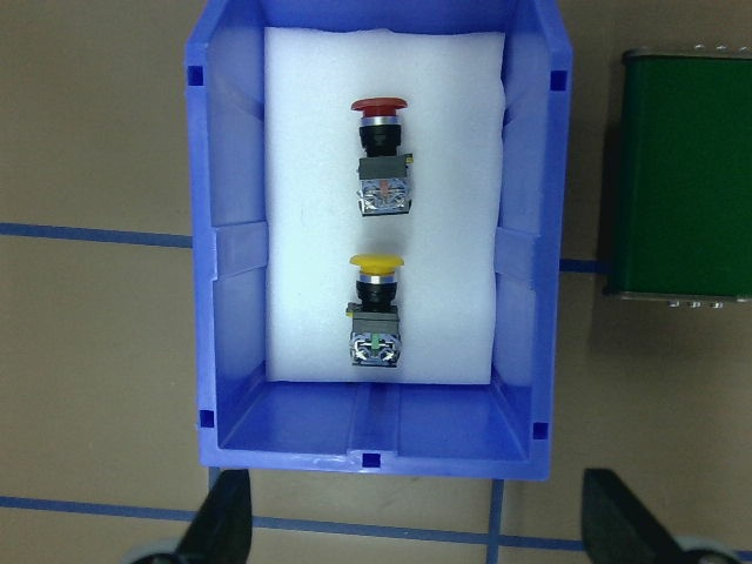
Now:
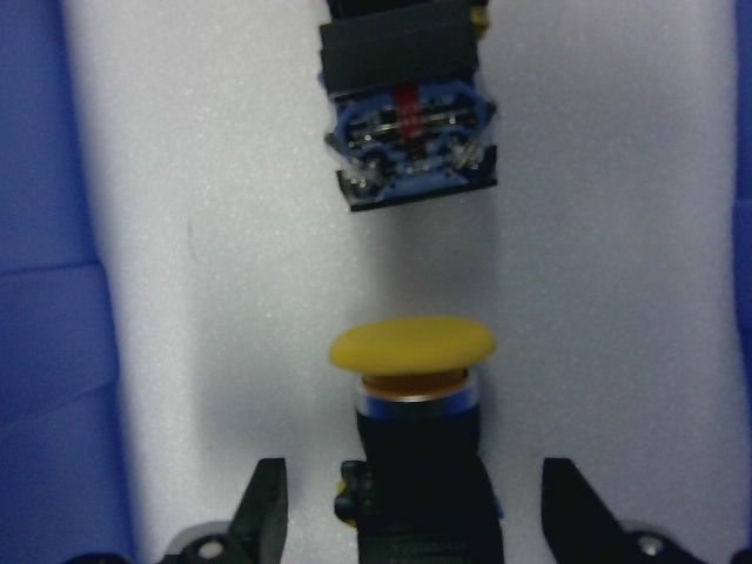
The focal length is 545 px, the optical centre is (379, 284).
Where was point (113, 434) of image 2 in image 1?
[265, 284]
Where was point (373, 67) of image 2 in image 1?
[374, 173]
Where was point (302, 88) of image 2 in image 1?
[349, 167]
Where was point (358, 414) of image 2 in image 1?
[357, 281]
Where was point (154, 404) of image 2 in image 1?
[280, 276]
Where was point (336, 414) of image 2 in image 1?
[347, 286]
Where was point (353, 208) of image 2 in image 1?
[363, 214]
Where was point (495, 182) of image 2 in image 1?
[408, 212]
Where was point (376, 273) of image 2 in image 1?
[368, 236]
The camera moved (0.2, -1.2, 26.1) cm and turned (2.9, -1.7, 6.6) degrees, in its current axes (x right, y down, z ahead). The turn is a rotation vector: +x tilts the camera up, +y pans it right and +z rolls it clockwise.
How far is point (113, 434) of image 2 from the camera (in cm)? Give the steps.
Same point in image 1: (265, 284)
Lens distortion: small
With the camera's turn undone = (265, 284) rotated by (-2.9, 1.7, -6.6) degrees = (284, 324)
Shift in x = 284 - 113 = 171 px
Pixels from centre = 284 - 379 = -95 px
Depth = (focal length * move right - pixels from centre * move ahead) / shift = (545 * 0.2 - (-95) * 26.1) / 171 = (109 - (-2479.5)) / 171 = 2588.5 / 171 = 15.1 cm
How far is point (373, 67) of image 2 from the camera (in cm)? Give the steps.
Same point in image 1: (374, 173)
Lens distortion: small
With the camera's turn undone = (374, 173) rotated by (-2.9, 1.7, -6.6) degrees = (379, 202)
Shift in y = 202 - 67 = 135 px
Pixels from centre = 202 - 284 = -82 px
Depth = (focal length * move down - pixels from centre * move ahead) / shift = (545 * (-1.2) - (-82) * 26.1) / 135 = (-654 - (-2140.2)) / 135 = 1486.2 / 135 = 11.0 cm
